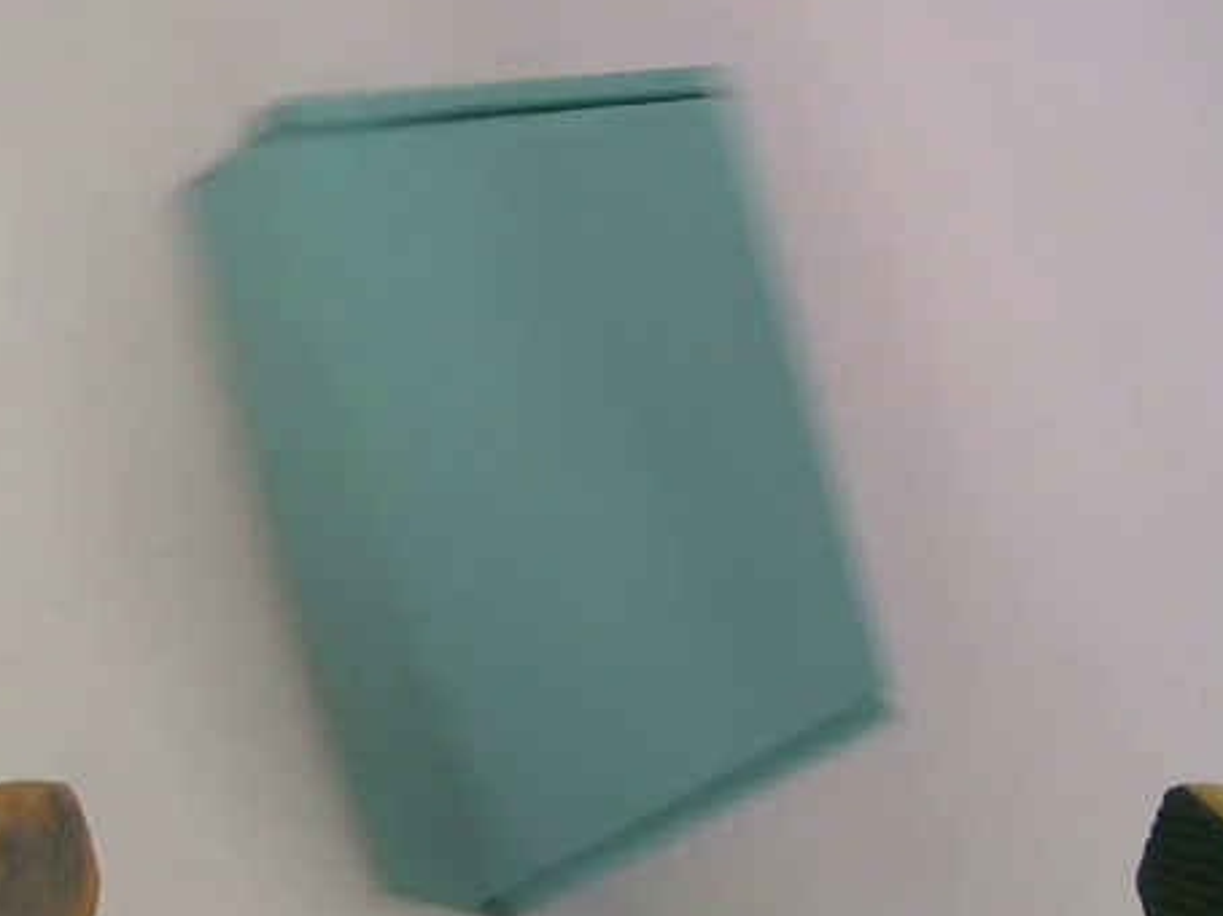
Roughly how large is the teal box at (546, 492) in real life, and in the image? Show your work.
Physical size ≈ 14.9 cm
Opposite edges: (441, 89), (641, 850)
Apparent size = √((641 − 441)² + (850 − 89)²) = 787 px
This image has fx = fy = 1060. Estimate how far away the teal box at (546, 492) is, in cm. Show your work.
Depth = focal length × physical size ÷ apparent size = 1060 × 14.9 ÷ 787 = 20.1 cm
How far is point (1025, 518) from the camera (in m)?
0.328
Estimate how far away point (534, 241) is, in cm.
20.1
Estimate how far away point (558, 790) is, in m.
0.188
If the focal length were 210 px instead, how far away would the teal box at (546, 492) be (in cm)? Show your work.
Depth = focal length × physical size ÷ apparent size = 210 × 14.9 ÷ 787 = 4.0 cm
